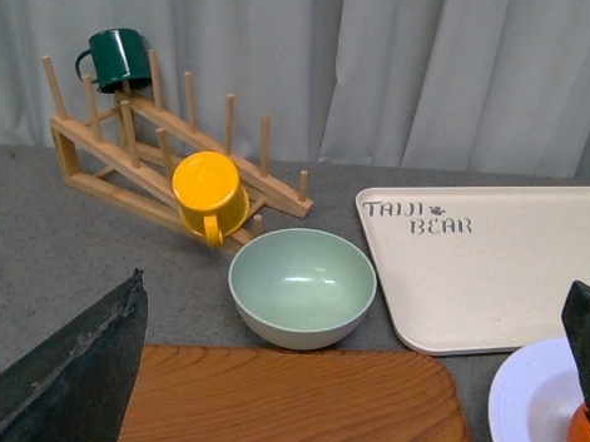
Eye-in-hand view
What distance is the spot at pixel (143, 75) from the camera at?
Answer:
About 25.8 in.
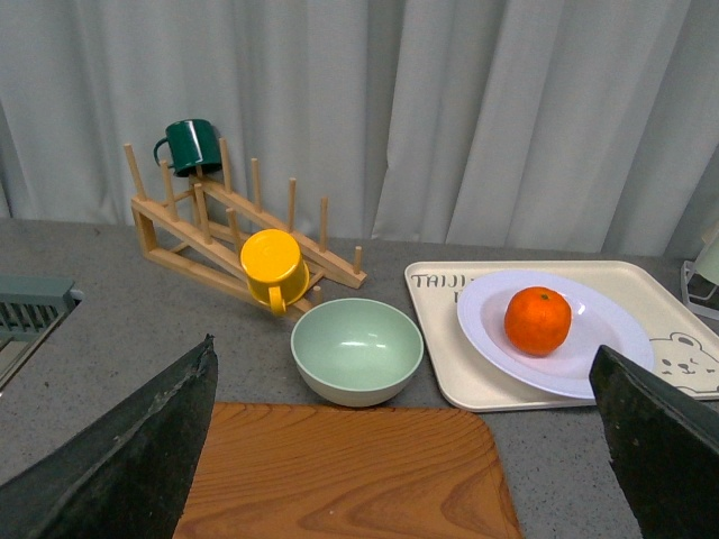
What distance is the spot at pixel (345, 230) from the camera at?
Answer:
About 29.3 in.
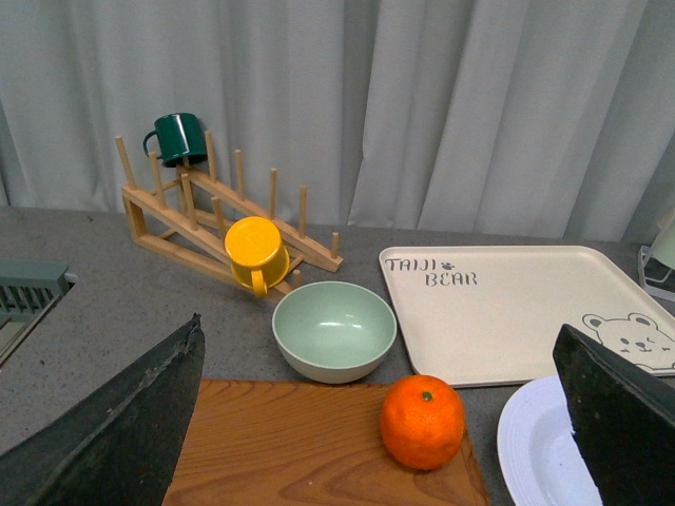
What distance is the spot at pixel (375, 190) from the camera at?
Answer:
About 28.1 in.
